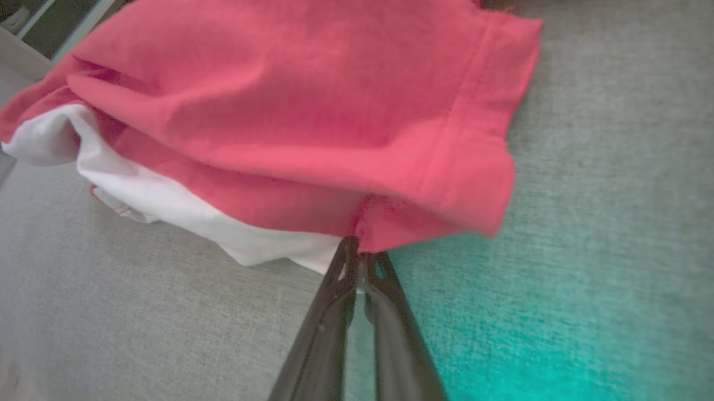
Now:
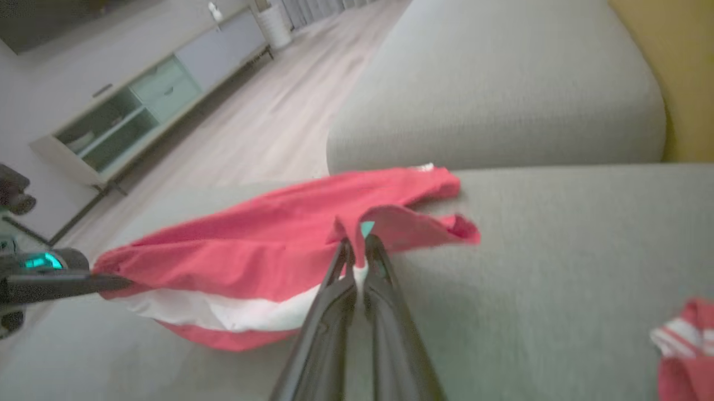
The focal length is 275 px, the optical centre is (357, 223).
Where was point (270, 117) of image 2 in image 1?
out of view
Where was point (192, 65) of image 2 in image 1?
out of view
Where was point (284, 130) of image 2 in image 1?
out of view
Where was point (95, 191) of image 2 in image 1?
hidden
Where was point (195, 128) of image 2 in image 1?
out of view
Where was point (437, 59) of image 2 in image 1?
out of view
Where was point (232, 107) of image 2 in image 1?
out of view
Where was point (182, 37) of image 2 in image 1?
out of view
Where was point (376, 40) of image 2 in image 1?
out of view
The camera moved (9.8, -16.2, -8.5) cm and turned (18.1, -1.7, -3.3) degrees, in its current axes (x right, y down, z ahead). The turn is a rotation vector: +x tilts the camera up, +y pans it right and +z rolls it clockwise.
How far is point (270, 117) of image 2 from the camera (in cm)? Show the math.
Same point in image 1: out of view, so can't triangulate
Depth ≈ 174.8 cm
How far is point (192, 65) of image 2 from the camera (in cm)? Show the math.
Same point in image 1: out of view, so can't triangulate
Depth ≈ 207.6 cm
